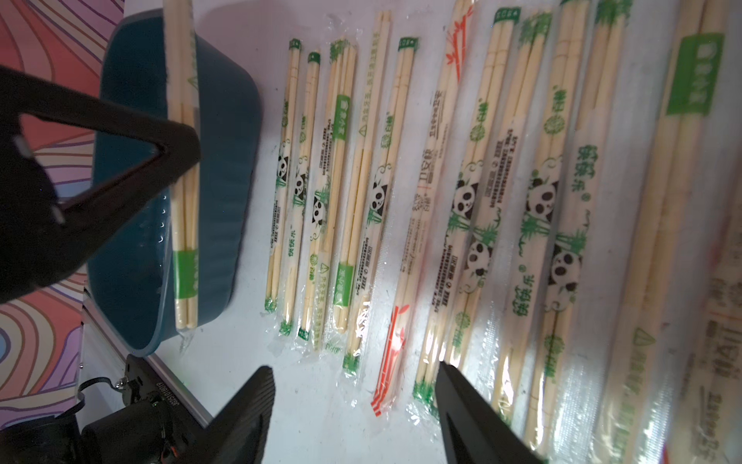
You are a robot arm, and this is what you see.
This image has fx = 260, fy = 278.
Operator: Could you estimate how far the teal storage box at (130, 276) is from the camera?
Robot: 291 millimeters or so.
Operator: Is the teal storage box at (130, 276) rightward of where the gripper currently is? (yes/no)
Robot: no
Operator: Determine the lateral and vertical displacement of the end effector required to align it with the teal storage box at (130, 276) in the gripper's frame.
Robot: Shift 261 millimeters to the left and 84 millimeters down.
